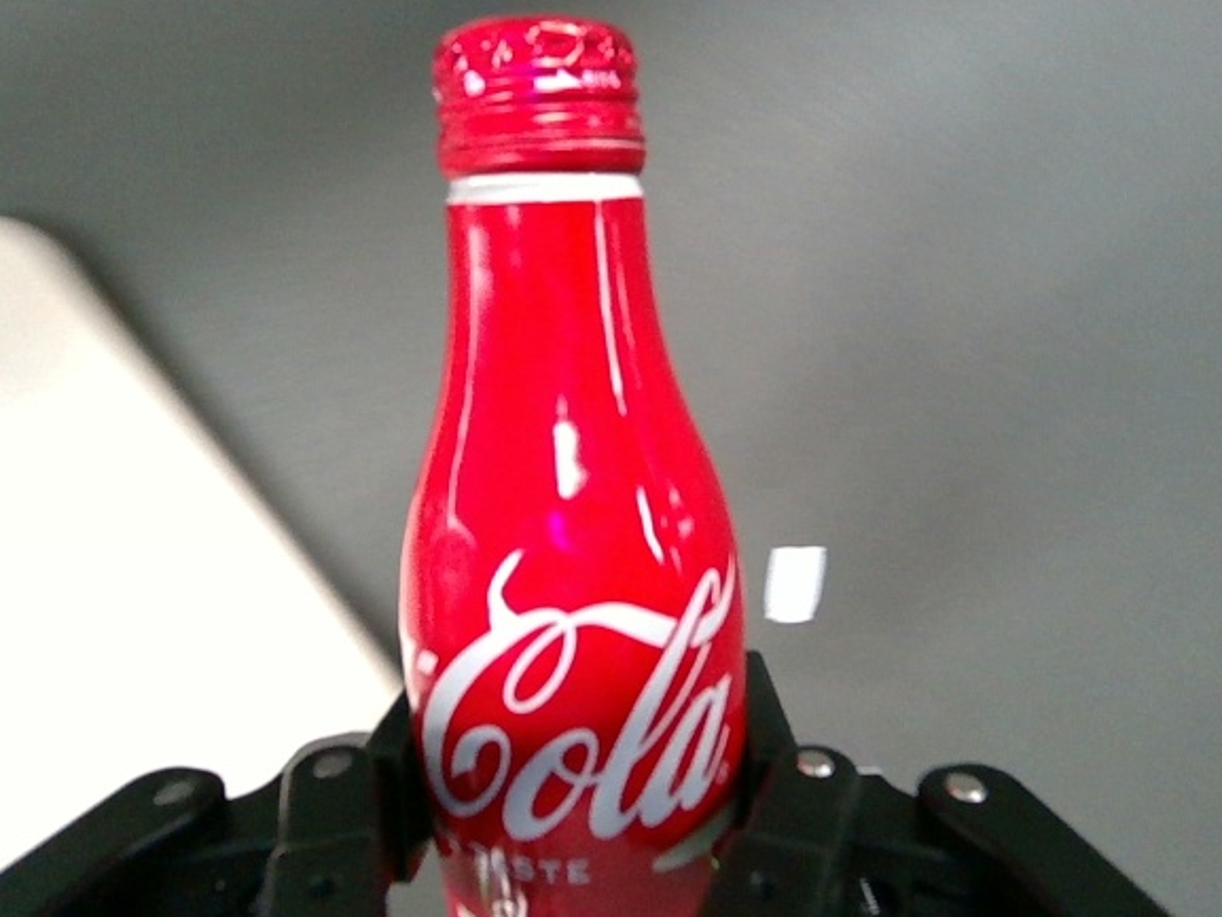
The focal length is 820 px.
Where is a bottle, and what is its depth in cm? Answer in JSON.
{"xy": [572, 598], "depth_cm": 9.7}
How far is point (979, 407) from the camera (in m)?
0.311
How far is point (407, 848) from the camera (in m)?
0.115
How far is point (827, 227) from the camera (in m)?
0.302
